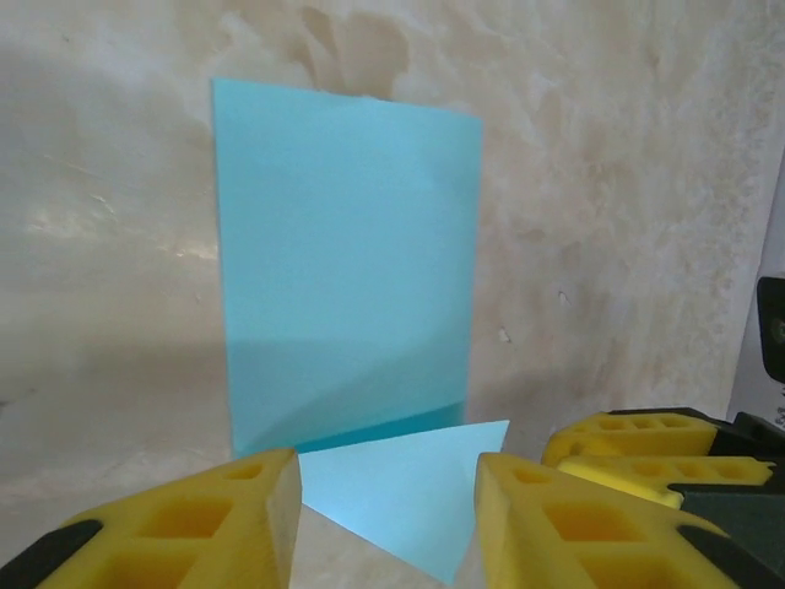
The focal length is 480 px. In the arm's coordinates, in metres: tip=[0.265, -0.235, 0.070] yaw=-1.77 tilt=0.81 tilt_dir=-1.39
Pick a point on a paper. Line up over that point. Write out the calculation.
Paper: pixel (347, 193)
Going straight down, the gripper lands at: (245, 393)
Error right in the picture ≈ 0.035 m
Error up in the picture ≈ 0.055 m
Picture right, in the arm's axes = (cos(yaw), sin(yaw)) = (cos(-1.77), sin(-1.77)) = (-0.198, -0.980)
Picture up, in the arm's axes = (-sin(yaw), cos(yaw)) = (0.980, -0.198)
Move = error right × picture right + error up × picture up = 0.035 × (-0.198, -0.980) + 0.055 × (0.980, -0.198) = (0.047, -0.045) m
New position = tip + move = (0.265, -0.235) + (0.047, -0.045) = (0.312, -0.280) m
Distance to move = √(0.047² + (-0.045)²) = 0.065 m
Lined up before moving (within 0.02 m)? 0.065 ≥ 0.02, so no
